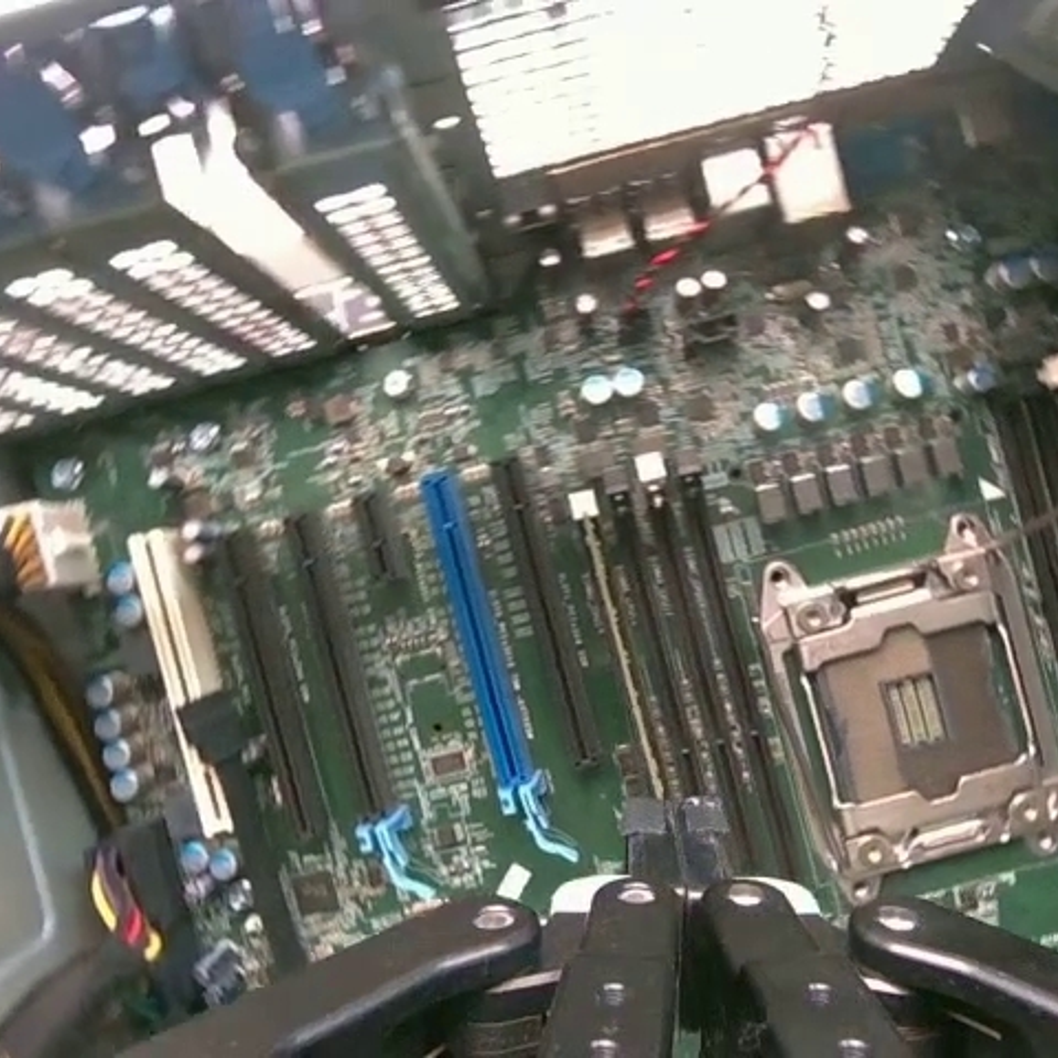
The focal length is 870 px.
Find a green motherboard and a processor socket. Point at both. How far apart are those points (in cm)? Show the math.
Green motherboard: pixel (805, 397), depth ≈ 24.5 cm
Processor socket: pixel (918, 717), depth ≈ 25.2 cm
Difference across the image ≈ 9.8 cm
Depth difference = 25.2 - 24.5 = 0.7 cm
Total distance = √(difference across the image² + depth difference²) = √(9.8² + 0.7²) = 9.8 cm
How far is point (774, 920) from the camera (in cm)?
10.3
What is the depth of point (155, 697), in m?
0.253
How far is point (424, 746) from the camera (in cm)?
25.4
